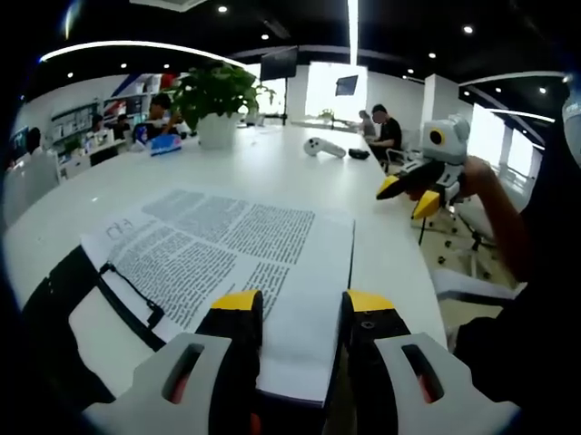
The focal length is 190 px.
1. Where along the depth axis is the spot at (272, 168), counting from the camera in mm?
Somewhere near 433 millimetres.
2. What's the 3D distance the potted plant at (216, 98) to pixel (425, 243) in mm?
It's about 1856 millimetres.
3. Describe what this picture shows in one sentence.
A wide-angle view over a gripper with yellow-tipped jaws shows printed pages on a large white table in an office, with a potted plant on the table, people seated in the background, and a person at the right holding a similar gripper.
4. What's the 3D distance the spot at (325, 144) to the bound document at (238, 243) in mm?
They're about 478 millimetres apart.
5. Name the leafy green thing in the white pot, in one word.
Plant
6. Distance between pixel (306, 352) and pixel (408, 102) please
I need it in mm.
Looks like 6002 millimetres.
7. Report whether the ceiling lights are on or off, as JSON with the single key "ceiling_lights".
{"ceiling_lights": "on"}
